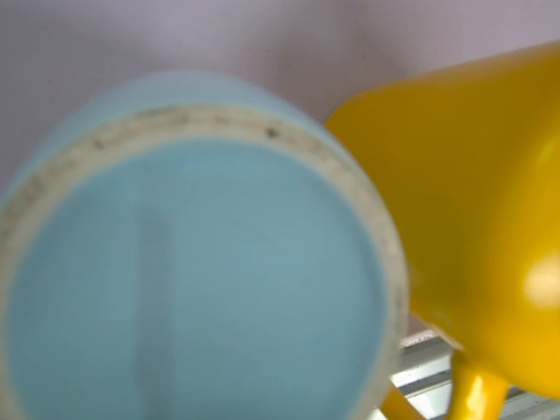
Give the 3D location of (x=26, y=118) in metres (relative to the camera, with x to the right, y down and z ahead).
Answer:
(-0.099, -0.033, 0.111)

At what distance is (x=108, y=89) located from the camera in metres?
0.12

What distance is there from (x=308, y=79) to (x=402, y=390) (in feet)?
0.59

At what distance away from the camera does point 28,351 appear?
34 millimetres

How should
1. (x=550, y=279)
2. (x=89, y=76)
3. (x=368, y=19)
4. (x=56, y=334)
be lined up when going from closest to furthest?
(x=56, y=334)
(x=550, y=279)
(x=89, y=76)
(x=368, y=19)

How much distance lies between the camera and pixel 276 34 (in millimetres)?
134

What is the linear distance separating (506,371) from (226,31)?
134mm

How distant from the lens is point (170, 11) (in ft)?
0.39

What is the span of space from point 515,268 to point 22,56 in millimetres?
160

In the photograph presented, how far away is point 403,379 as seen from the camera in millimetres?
204

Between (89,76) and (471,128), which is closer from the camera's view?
(471,128)

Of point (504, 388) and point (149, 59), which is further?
point (149, 59)

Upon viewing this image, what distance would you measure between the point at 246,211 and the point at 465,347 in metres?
0.08

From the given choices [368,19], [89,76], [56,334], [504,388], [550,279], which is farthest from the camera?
[368,19]

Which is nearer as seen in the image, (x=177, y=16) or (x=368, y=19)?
(x=177, y=16)

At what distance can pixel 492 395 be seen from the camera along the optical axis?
0.09 metres

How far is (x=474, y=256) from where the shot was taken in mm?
71

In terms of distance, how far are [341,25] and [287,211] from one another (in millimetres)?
127

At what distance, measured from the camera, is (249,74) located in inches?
5.27

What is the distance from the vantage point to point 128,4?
115 mm

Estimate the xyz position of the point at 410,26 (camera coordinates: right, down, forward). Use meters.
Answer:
(0.056, -0.076, 0.152)

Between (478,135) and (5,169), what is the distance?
15.5cm

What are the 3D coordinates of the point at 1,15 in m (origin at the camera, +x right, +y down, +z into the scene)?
(-0.101, -0.066, 0.102)
